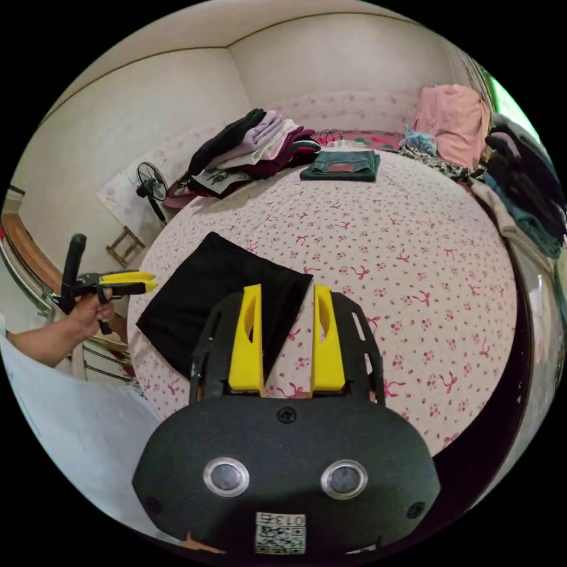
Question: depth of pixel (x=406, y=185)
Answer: Approx. 37.6 cm.

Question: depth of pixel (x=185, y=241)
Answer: Approx. 48.6 cm.

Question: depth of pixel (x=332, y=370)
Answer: Approx. 6.4 cm.

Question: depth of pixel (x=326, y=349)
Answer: Approx. 7.2 cm.

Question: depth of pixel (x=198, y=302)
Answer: Approx. 29.9 cm.

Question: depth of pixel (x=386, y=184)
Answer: Approx. 39.5 cm.

